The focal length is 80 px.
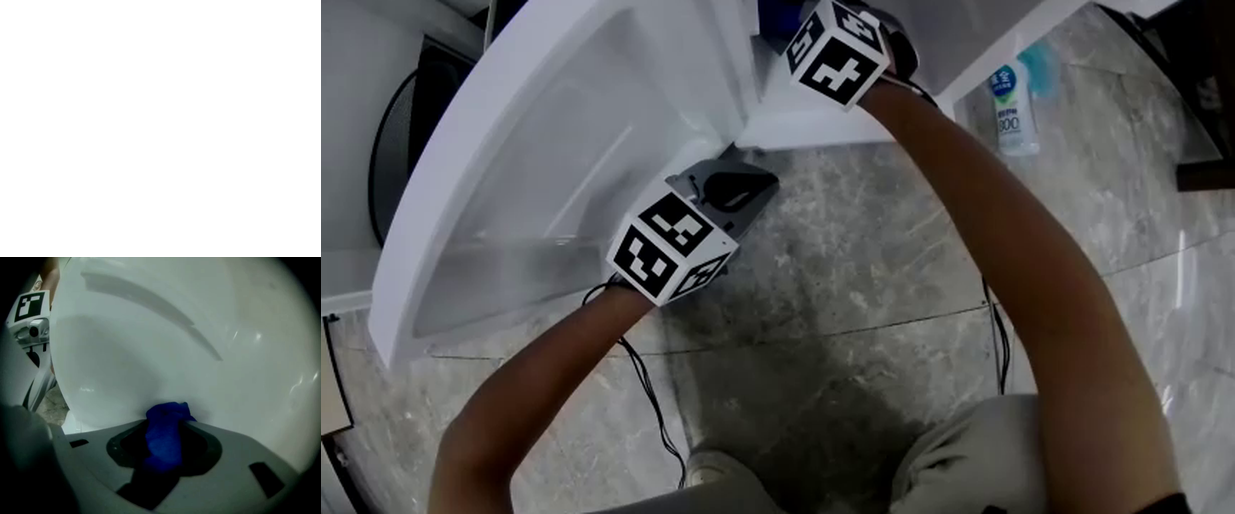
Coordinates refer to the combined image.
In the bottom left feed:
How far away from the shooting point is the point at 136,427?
74mm

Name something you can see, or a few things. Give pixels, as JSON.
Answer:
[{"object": "white inner wall", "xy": [200, 367]}, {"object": "bunched blue cloth", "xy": [164, 438]}]
